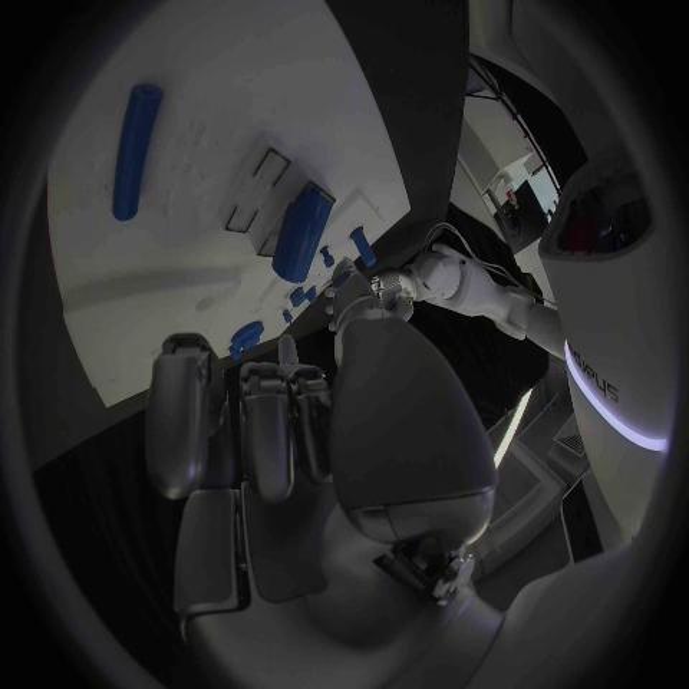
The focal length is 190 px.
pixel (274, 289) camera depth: 25.9 centimetres
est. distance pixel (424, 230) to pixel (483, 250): 104.0 centimetres
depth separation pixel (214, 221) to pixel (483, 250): 96.9 centimetres
